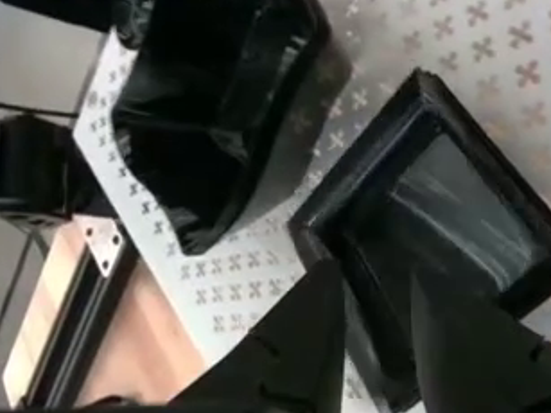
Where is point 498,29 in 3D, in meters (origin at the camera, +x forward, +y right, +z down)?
(0.152, 0.061, -0.048)

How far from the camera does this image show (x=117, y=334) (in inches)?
24.14

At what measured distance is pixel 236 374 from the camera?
6.6 cm

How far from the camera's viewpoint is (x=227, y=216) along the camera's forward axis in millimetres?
173

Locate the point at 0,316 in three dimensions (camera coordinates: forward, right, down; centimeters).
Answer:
(326.6, -146.3, 58.9)

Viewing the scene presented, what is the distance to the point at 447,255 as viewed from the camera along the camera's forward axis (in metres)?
0.143

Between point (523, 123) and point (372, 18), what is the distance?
0.067m

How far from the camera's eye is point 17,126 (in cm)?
49.1

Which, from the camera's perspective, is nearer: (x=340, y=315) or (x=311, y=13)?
(x=340, y=315)

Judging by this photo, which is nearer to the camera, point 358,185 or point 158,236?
point 358,185

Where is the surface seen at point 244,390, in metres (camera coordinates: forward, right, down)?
(0.062, -0.003, 0.019)

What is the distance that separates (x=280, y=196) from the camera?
0.194 m

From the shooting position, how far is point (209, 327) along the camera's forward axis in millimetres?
237

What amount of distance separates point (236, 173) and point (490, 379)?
0.527 ft

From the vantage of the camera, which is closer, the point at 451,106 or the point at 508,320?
the point at 508,320

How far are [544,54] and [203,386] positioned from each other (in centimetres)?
12.2

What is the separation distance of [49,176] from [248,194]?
1.239 feet

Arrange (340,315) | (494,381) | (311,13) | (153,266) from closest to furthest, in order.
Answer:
(494,381) → (340,315) → (311,13) → (153,266)

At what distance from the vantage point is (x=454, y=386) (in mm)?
77

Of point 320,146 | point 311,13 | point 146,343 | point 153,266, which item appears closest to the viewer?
point 311,13

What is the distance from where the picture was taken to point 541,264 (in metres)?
0.123

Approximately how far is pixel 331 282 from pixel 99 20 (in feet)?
2.644

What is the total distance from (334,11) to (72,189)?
38.4cm
